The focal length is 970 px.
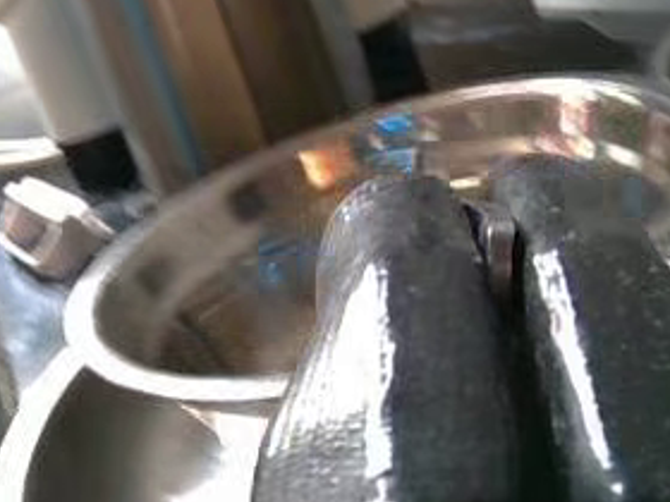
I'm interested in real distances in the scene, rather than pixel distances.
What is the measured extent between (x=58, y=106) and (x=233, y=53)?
0.13 meters

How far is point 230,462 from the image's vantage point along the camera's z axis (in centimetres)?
21.0

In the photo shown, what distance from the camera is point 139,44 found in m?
0.37

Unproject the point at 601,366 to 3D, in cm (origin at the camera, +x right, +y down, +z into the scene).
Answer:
(1.7, 0.7, 6.3)

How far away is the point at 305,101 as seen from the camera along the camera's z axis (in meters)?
0.39

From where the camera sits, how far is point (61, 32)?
440 millimetres

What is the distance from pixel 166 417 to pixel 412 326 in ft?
0.55

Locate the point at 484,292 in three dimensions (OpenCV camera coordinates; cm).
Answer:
(1.1, 0.3, 7.2)

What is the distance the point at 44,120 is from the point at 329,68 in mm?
164

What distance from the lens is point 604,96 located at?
0.22 meters

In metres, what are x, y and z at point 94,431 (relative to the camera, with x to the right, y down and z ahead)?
(-0.055, 0.041, 0.221)

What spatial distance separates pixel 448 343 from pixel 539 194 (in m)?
0.03

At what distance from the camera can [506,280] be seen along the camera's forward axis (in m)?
0.08

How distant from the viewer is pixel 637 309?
0.07m

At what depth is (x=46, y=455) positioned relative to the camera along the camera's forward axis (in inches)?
8.34

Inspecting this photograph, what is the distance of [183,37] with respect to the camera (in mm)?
366

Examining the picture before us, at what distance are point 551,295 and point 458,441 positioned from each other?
0.052 ft
